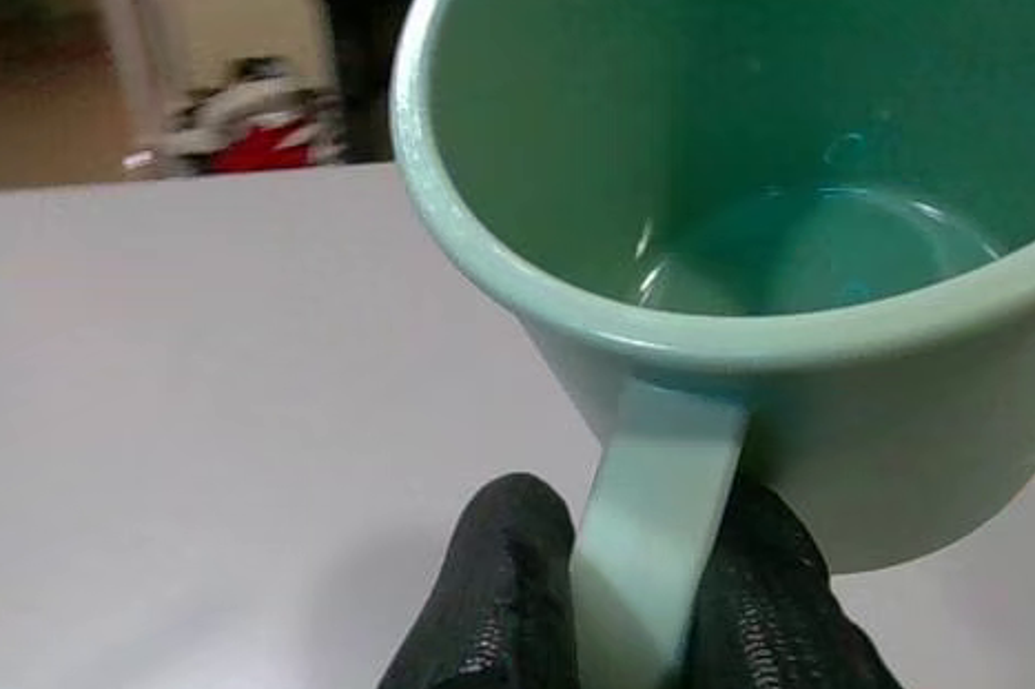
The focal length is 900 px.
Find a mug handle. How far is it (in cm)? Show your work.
Location: (641, 566)
Opposite edges: (575, 550), (700, 580)
Size in the image = √((700 − 575)² + (580 − 550)²) = 129 px
Physical size ≈ 1.1 cm
Distance = focal length × physical size / size in the image = 900 × 1.1 / 129 = 7.7 cm
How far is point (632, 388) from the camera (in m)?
0.082
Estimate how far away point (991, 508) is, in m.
0.124
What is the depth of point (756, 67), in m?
0.151
